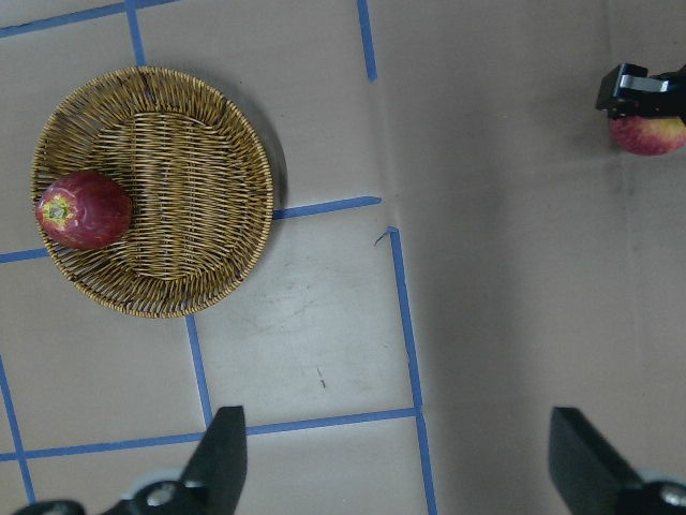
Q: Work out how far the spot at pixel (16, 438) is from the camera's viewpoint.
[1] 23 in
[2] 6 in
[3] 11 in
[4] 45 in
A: [1]
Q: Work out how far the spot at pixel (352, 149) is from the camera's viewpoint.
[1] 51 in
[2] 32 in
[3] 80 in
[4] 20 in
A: [4]
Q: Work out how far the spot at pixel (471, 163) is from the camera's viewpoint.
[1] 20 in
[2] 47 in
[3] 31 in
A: [1]
